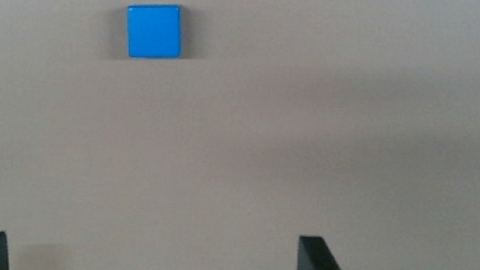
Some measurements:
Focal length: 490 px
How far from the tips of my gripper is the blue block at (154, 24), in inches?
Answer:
12.9 in.
